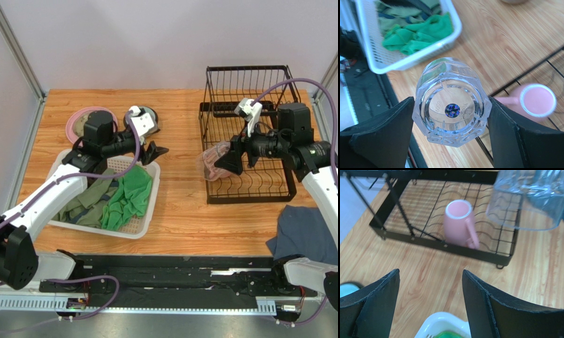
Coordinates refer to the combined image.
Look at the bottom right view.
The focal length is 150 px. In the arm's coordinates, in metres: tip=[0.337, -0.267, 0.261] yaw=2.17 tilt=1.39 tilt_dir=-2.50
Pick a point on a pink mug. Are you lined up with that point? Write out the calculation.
Pink mug: at (460, 222)
Going straight down, the gripper lands at: (455, 313)
Gap right in the image ≈ 0.034 m
Gap up in the image ≈ 0.169 m
Image right, in the arm's axes = (cos(yaw), sin(yaw)) = (cos(2.17), sin(2.17)) = (-0.564, 0.826)
Image up, in the arm's axes = (-sin(yaw), cos(yaw)) = (-0.826, -0.564)
Move = gap right · image right + gap up · image up = 0.034 · (-0.564, 0.826) + 0.169 · (-0.826, -0.564) = (-0.159, -0.067) m
Target = tip + move = (0.337, -0.267) + (-0.159, -0.067) = (0.178, -0.334) m
Length of the move = √((-0.159)² + (-0.067)²) = 0.173 m
Lined up (within 0.02 m)? 0.173 ≥ 0.02, so no
